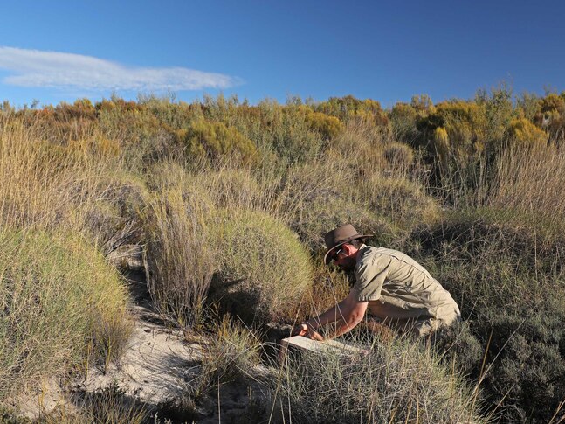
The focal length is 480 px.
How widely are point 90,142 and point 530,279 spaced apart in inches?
270

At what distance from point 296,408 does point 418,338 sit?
4.16 feet

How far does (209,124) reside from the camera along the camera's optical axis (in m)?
10.6

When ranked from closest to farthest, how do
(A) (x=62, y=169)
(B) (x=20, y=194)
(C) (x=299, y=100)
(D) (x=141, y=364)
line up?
(D) (x=141, y=364) → (B) (x=20, y=194) → (A) (x=62, y=169) → (C) (x=299, y=100)

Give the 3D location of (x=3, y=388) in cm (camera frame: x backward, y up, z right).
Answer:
(-282, -108, -171)

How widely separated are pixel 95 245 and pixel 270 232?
182 centimetres

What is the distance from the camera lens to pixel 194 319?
471cm

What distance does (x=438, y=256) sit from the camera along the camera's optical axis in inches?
241

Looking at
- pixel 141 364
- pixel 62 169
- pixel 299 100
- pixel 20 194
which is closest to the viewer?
pixel 141 364

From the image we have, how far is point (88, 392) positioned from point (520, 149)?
828cm

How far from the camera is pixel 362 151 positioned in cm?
1078

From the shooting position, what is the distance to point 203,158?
9269 mm

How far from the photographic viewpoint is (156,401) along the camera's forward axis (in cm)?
342

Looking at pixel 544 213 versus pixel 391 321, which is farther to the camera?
pixel 544 213

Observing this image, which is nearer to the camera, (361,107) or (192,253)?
(192,253)

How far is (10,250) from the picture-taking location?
317 centimetres

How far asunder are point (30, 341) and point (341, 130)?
10.5 meters

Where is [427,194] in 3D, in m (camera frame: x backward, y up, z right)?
(-9.33, 0.33, 2.75)

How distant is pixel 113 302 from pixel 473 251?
4.22 meters

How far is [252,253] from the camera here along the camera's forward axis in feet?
16.3

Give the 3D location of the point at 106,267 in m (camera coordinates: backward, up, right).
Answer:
(-4.58, -0.55, -1.73)

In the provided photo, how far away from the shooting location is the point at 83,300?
348 centimetres
